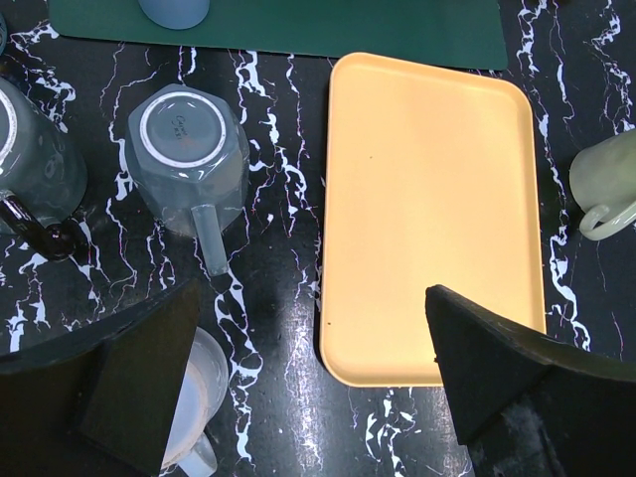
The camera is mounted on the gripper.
Operator: How far does the point at (344, 306) lie from the point of view of this shot, in inches?
Robot: 13.2 in.
Operator: The point at (507, 397) nearer to the lens than the point at (87, 110)? Answer yes or no.
Robot: Yes.
Operator: quick q: the point at (185, 429) under 10 in from the cam? Answer yes or no.
Robot: Yes.
Operator: Work out how far the point at (220, 84) is from the camera's viewpoint. Use inches.
Robot: 13.6 in.
Operator: What's the distance from my viewpoint to the point at (604, 364), in inches?
Robot: 3.0 in.
